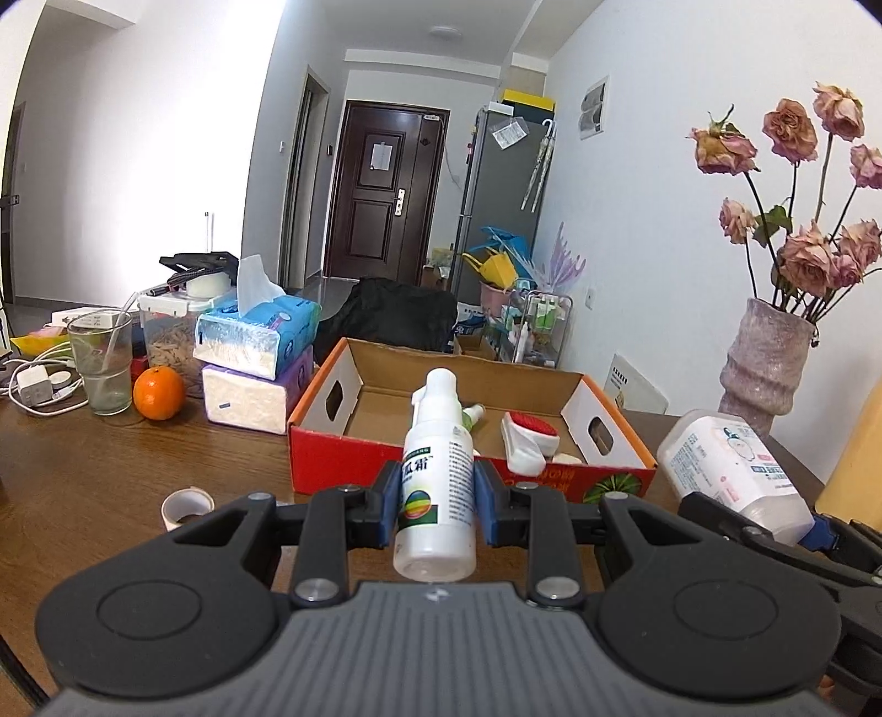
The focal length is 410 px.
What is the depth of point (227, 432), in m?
0.40
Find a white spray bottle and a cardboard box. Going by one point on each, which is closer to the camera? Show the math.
White spray bottle: pixel (436, 519), depth ≈ 11.8 cm
Cardboard box: pixel (350, 422), depth ≈ 46.2 cm
Depths: 11.8 < 46.2
Answer: white spray bottle
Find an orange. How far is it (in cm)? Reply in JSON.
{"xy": [160, 391], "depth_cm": 36.8}
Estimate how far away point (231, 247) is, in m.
2.36
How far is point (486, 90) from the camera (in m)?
3.79
